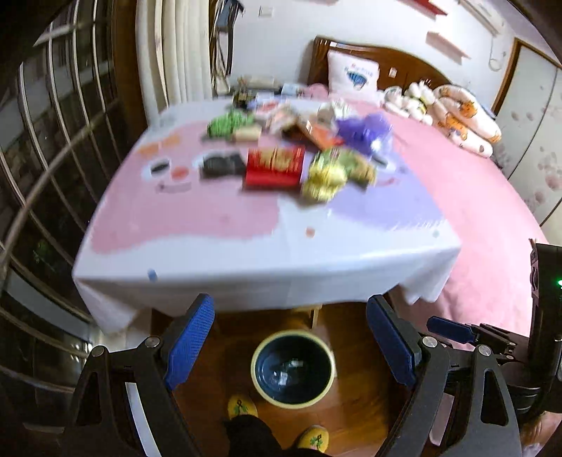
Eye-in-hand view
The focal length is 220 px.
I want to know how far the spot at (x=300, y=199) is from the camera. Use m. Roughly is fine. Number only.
0.32
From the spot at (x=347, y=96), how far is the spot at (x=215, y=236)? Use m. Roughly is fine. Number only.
1.32
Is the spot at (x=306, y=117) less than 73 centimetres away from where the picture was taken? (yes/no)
Yes
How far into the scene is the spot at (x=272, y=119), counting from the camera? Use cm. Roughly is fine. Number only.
43
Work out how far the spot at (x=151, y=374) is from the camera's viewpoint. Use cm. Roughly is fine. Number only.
6
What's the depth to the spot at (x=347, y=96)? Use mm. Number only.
1115
